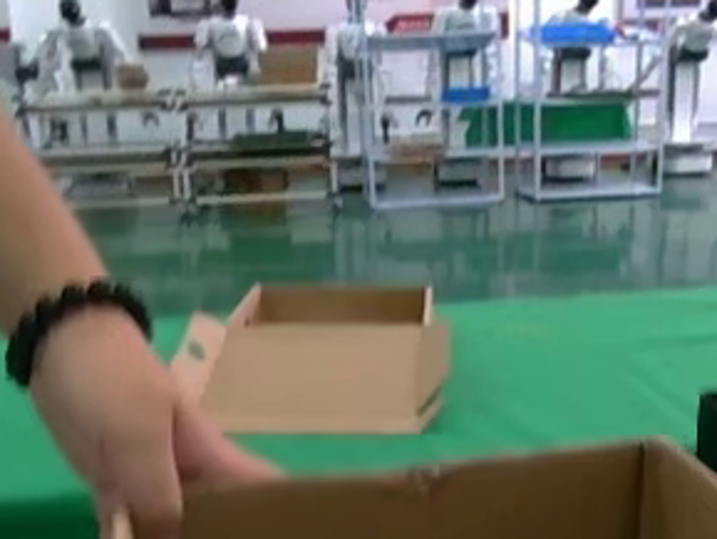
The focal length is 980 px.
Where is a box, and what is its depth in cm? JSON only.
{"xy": [306, 358], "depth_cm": 112.9}
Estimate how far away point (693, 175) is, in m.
8.19
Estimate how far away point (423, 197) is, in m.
7.37
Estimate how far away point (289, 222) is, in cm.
701.0
